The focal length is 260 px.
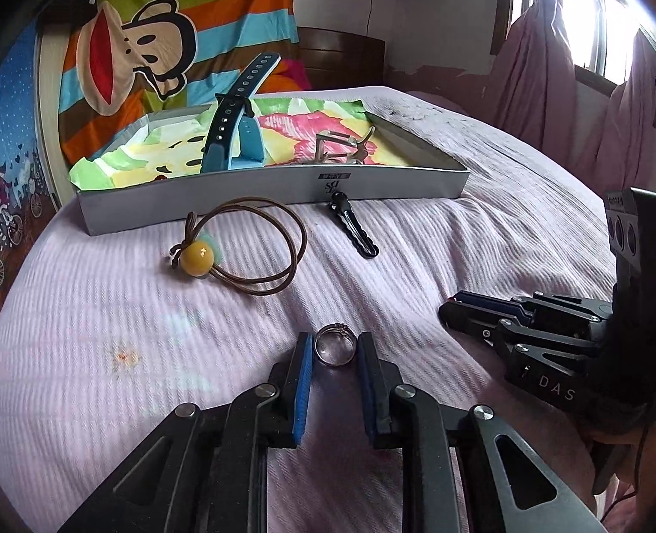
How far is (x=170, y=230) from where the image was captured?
143 mm

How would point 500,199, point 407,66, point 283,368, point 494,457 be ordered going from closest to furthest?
1. point 494,457
2. point 283,368
3. point 500,199
4. point 407,66

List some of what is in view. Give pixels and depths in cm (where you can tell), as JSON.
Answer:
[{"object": "blue watch strap", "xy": [232, 122], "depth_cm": 13.2}, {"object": "silver ring", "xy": [335, 349]}, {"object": "black hair clip", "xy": [351, 226], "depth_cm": 17.6}, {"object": "pink ribbed bedspread", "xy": [116, 310], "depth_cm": 9.2}, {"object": "yellow bead", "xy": [197, 259], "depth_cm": 11.8}, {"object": "grey cardboard tray", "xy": [271, 195], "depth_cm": 16.7}]

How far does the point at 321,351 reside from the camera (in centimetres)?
11.1

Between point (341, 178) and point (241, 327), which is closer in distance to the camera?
point (241, 327)

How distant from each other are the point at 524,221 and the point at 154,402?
0.32 meters

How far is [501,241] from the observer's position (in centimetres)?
19.6

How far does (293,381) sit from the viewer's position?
7.9 centimetres

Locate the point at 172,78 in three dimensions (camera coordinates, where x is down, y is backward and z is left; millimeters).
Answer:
(-900, -844, 744)

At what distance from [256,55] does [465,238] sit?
1.40m

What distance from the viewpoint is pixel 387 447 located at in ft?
0.20

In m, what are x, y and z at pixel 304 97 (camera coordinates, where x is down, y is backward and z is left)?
(-0.329, -0.433, 0.048)

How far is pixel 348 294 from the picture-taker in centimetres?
13.5

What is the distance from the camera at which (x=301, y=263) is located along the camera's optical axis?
0.474 feet

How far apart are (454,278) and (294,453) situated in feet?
0.49

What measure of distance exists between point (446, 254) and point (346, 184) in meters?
0.09

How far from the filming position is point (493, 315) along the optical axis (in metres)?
0.13

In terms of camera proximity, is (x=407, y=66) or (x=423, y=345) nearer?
(x=423, y=345)
